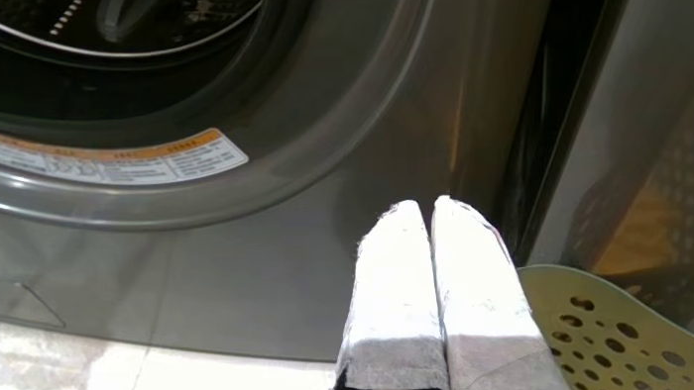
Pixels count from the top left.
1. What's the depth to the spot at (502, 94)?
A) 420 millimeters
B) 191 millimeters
A
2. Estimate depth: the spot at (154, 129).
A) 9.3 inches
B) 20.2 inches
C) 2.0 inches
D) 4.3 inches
B
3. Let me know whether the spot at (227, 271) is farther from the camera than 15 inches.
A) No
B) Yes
B
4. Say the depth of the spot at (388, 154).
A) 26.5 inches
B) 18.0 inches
B
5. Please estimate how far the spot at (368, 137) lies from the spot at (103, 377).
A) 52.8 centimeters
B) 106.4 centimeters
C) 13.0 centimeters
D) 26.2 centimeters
A
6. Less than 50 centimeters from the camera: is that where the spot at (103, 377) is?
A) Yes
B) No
B
